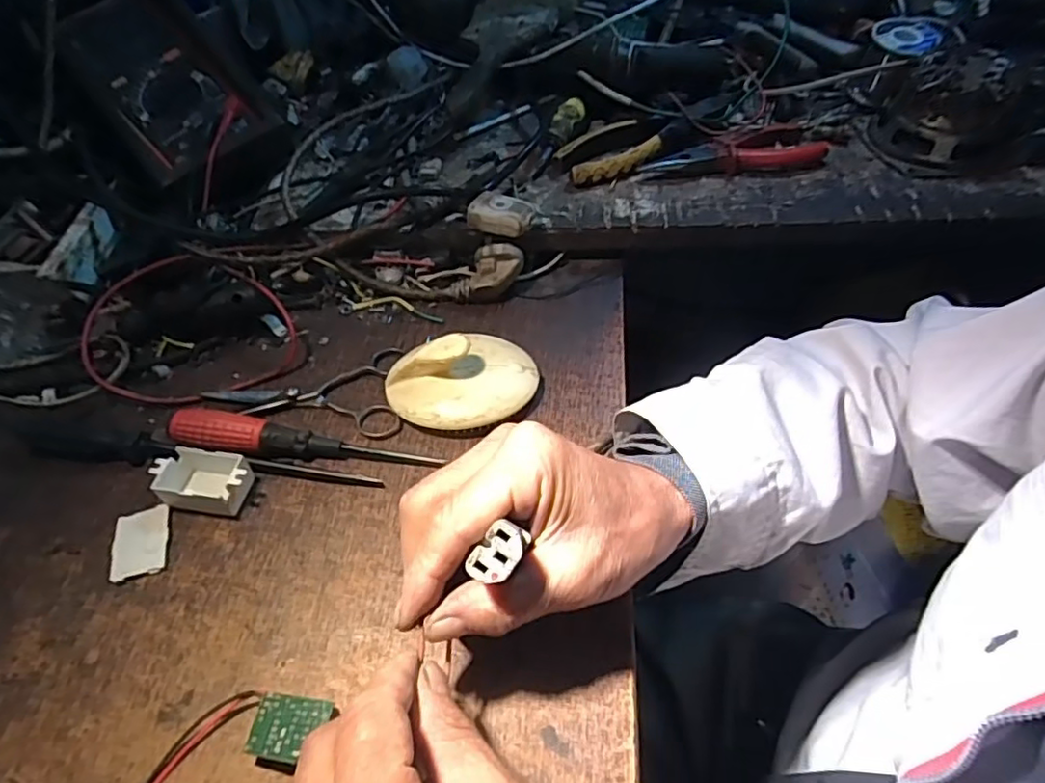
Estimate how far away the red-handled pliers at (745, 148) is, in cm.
48.2
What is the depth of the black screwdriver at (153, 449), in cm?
35.3
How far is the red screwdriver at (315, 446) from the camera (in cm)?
35.7
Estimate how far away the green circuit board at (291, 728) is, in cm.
25.7
